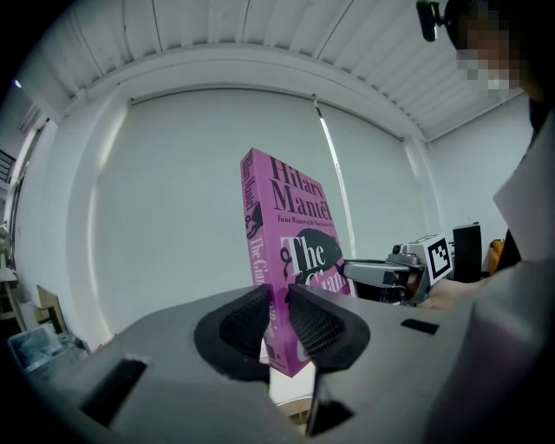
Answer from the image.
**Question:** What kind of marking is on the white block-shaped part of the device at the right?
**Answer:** A black-and-white square marker

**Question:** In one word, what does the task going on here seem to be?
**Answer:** Grasping

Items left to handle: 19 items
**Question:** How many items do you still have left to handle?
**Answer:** I have 19 items left to handle.

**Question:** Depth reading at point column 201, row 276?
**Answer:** It's roughly 56.3 centimeters from the lens.

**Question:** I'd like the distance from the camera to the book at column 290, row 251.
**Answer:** Somewhere near 12.6 centimeters.

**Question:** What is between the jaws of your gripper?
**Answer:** A pink-purple book

